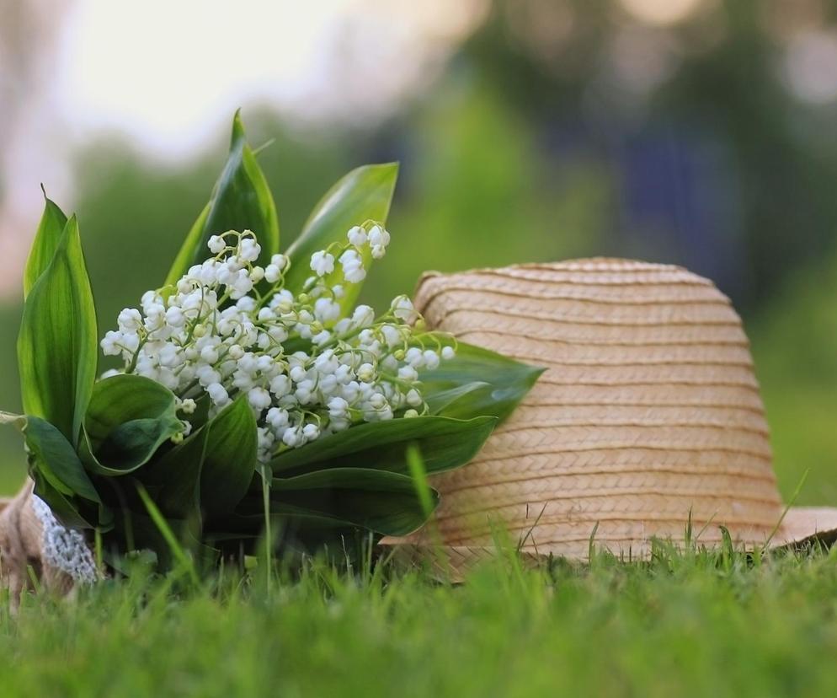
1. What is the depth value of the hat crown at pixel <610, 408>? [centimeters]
Approximately 80.4 centimeters
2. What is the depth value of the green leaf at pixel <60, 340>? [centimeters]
Approximately 71.2 centimeters
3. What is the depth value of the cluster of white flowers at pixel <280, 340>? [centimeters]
Approximately 72.1 centimeters
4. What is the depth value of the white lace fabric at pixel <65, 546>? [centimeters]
Approximately 73.6 centimeters
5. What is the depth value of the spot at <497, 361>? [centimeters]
Approximately 78.6 centimeters
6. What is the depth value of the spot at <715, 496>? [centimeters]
Approximately 80.8 centimeters
